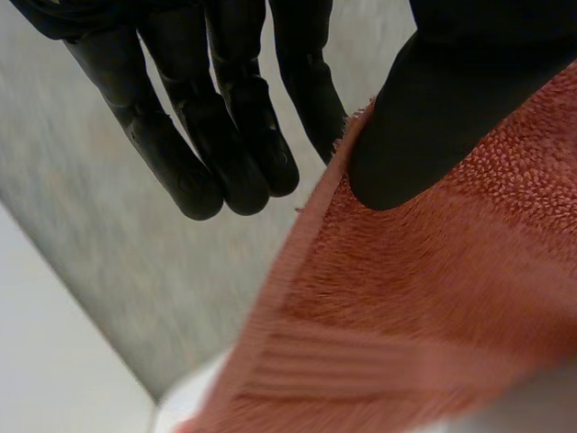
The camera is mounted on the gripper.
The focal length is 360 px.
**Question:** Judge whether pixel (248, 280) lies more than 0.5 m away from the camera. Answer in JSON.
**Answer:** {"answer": true}

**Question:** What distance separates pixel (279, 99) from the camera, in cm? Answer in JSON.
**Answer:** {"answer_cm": 60}

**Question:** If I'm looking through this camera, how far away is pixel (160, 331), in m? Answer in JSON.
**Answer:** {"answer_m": 0.62}

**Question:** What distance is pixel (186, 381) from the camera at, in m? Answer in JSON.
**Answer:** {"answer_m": 0.64}

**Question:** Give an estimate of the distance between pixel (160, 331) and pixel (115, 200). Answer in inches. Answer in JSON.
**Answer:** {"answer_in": 9}

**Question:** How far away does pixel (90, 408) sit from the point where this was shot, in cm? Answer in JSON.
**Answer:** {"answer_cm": 47}

